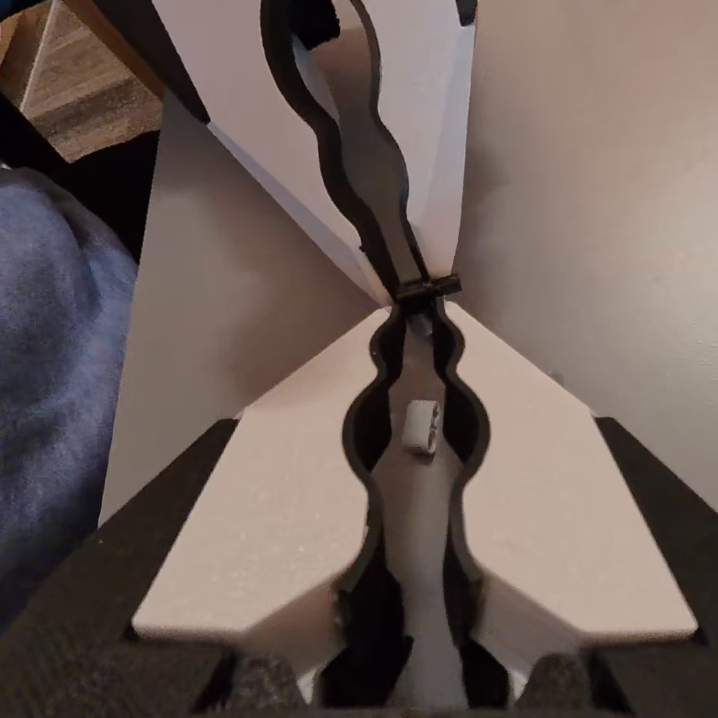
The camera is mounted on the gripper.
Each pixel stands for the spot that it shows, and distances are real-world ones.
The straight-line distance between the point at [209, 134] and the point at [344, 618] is ten inches.
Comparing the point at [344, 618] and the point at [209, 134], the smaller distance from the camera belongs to the point at [344, 618].
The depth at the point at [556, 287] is six inches.
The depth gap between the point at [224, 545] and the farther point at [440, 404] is four inches.
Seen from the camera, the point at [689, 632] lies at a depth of two inches.
